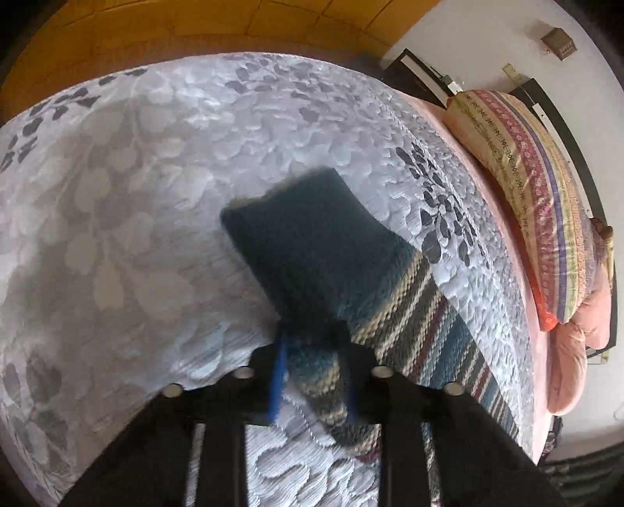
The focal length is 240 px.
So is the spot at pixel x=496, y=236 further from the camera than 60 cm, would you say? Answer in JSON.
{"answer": false}
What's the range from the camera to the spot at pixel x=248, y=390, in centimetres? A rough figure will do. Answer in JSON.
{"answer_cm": 7}
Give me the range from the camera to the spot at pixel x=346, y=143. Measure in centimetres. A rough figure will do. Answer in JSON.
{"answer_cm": 18}
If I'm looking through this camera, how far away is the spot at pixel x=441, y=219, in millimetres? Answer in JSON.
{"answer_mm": 207}
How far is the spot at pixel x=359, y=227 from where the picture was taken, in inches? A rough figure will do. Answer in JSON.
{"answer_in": 6}
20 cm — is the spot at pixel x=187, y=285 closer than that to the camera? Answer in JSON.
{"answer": true}
